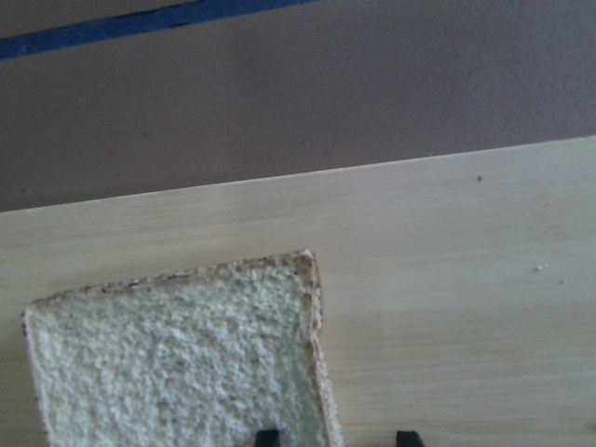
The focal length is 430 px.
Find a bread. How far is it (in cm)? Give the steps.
Position in the image: (203, 358)
Edge pixels: (38, 390), (319, 349)
Apparent size = √((319 − 38)² + (390 − 349)²) = 284 px
Physical size ≈ 10.8 cm
Depth = focal length × physical size ÷ apparent size = 430 × 10.8 ÷ 284 = 16.4 cm
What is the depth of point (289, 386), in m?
0.151
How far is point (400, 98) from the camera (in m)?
0.173
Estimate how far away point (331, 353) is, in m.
0.158
